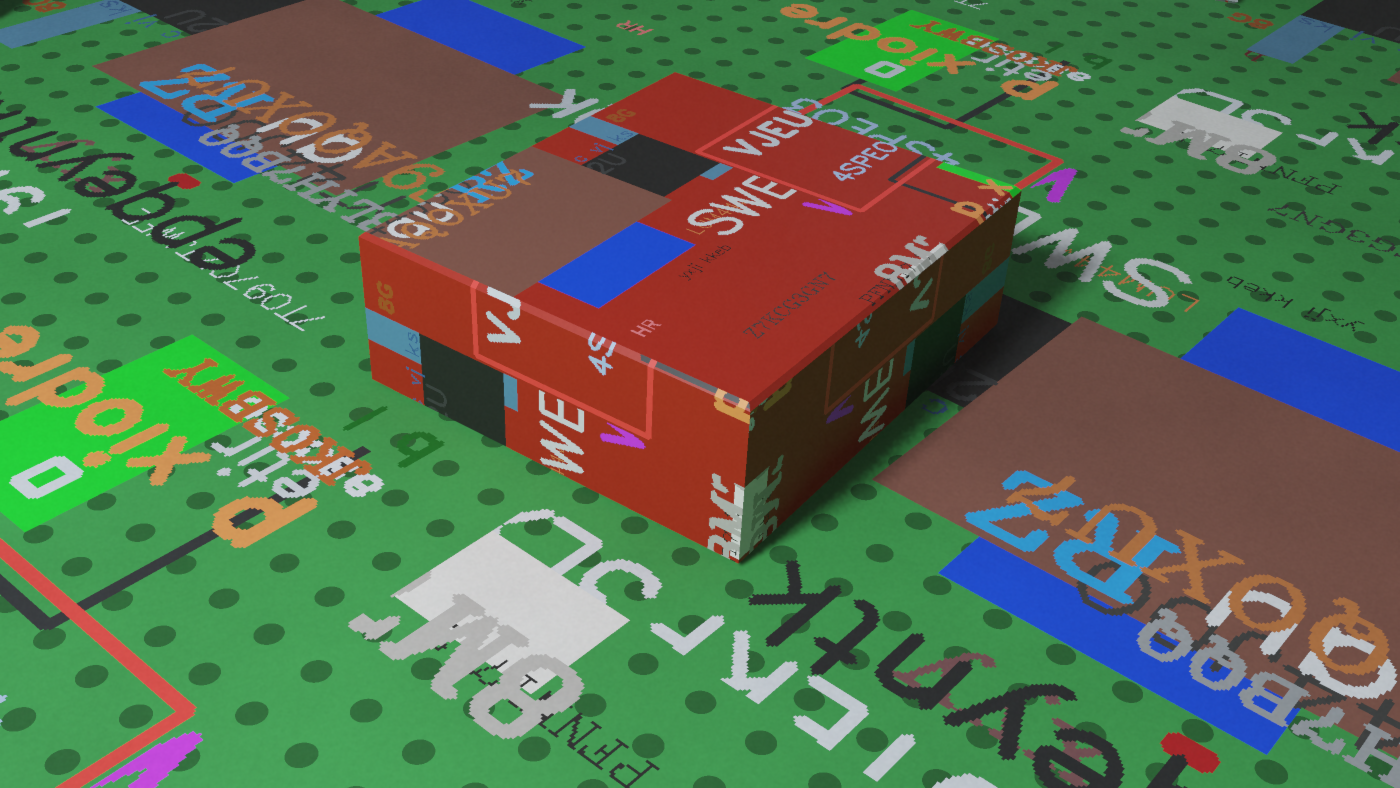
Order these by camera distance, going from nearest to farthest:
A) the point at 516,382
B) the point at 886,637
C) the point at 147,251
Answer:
the point at 886,637, the point at 516,382, the point at 147,251

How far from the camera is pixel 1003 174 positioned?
1.064 feet

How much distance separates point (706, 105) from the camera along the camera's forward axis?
0.914 ft

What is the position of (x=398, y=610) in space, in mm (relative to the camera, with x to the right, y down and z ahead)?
(-41, 30, 209)

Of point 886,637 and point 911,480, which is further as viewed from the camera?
point 911,480

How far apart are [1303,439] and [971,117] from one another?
4.92 inches

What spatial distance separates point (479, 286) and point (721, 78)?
151mm

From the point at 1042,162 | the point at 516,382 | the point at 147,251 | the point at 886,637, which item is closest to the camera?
the point at 886,637

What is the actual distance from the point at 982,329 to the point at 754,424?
0.078 meters

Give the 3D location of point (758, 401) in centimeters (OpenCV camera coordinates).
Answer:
(0.8, 0.1, 20.4)

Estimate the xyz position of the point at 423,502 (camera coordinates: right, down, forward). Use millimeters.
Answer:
(-41, 16, 227)

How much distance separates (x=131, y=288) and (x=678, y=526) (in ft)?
0.382

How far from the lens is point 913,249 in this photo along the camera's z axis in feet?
0.783

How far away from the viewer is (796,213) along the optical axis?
0.247m

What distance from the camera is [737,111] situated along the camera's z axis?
0.277m

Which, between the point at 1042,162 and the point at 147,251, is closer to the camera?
the point at 147,251

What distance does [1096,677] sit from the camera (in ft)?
0.669

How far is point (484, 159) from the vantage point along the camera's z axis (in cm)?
31.9

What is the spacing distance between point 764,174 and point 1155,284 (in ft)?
0.274

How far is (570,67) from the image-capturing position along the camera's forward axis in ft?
1.180

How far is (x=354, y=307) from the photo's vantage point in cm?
27.0
